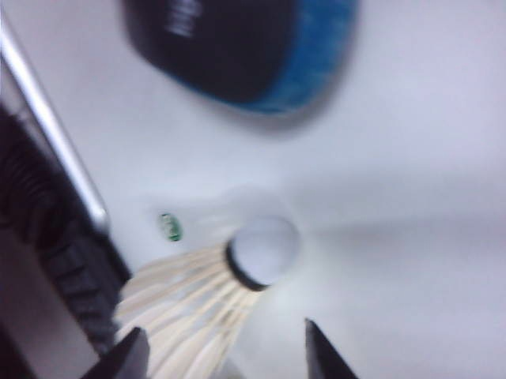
Prompt: sideways move needed to align with the mouse @ (244, 48)?
Response: To be in line with the mouse @ (244, 48), the fingertips should slide 0.6 centimeters to the right.

Prompt: How far must you still advance to be level with the mouse @ (244, 48)?
Response: The axial distance from the jaws to the mouse @ (244, 48) is 2.5 centimeters.

Prompt: In the end effector's frame, where vertically is the mouse @ (244, 48) compared with the gripper's line of pointing?
Response: The up/down offset of the mouse @ (244, 48) from the tool axis, in the gripper's frame, is 6.8 centimeters up.

